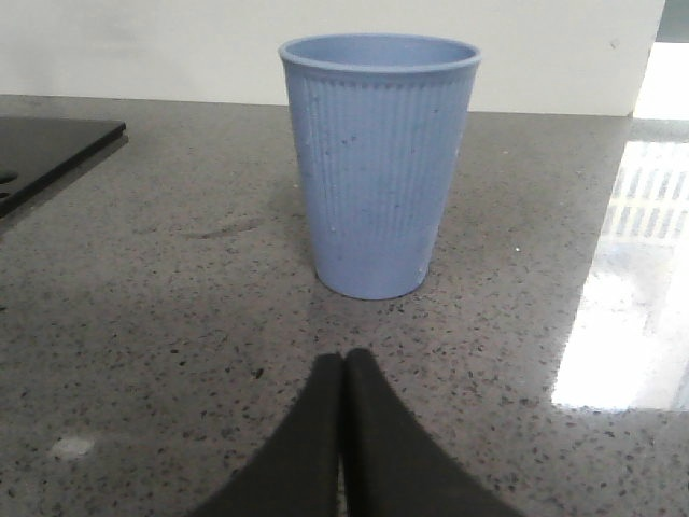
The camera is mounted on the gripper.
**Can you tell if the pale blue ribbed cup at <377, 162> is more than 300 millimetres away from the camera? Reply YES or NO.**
NO

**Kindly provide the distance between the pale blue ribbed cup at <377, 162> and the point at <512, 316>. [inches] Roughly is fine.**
4

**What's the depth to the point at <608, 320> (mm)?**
241

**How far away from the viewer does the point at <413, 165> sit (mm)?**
209

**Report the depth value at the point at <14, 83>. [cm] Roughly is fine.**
56

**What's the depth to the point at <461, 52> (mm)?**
229

